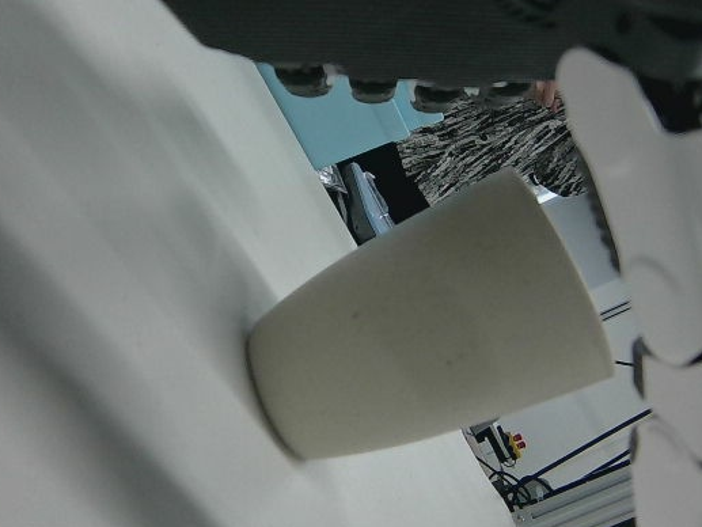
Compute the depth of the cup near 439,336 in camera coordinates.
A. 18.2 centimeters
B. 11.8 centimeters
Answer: A.
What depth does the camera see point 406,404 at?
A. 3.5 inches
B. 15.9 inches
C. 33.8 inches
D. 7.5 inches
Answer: D.
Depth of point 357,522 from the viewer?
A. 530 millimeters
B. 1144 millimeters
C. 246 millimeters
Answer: C.
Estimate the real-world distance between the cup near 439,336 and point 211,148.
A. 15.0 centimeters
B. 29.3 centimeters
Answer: A.
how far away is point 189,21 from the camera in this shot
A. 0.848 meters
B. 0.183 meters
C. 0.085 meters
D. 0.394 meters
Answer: C.
